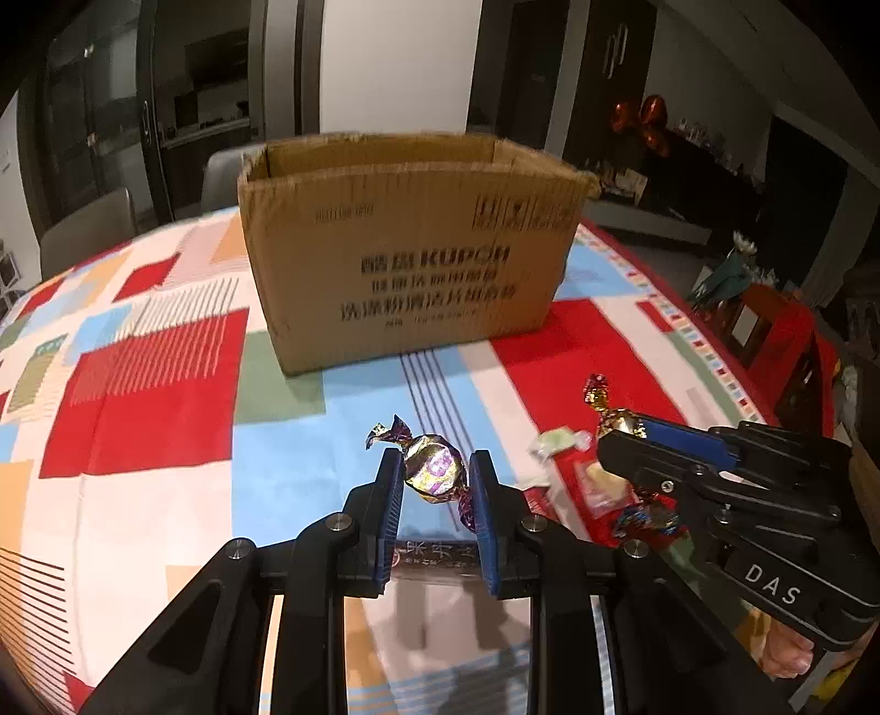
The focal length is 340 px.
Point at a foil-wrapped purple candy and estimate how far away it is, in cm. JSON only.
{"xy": [435, 465], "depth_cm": 12.3}
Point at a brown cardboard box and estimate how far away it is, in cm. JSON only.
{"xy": [386, 244], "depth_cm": 18.7}
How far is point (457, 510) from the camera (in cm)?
18.9
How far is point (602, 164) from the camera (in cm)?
202.7
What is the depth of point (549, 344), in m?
0.30
